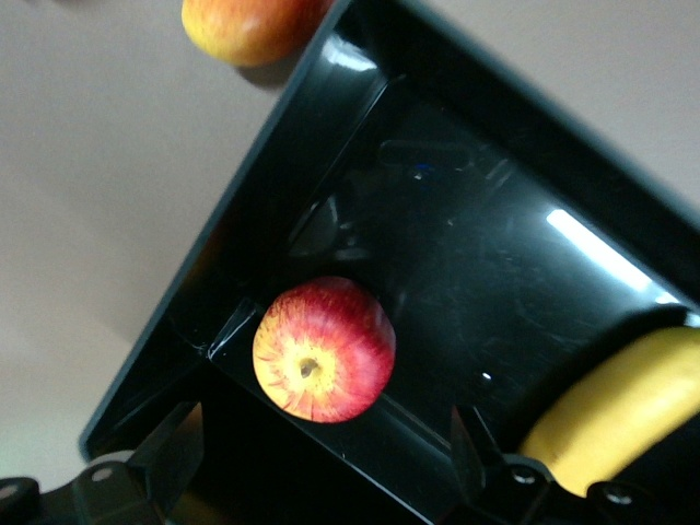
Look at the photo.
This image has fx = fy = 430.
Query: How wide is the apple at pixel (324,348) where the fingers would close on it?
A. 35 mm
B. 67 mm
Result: B
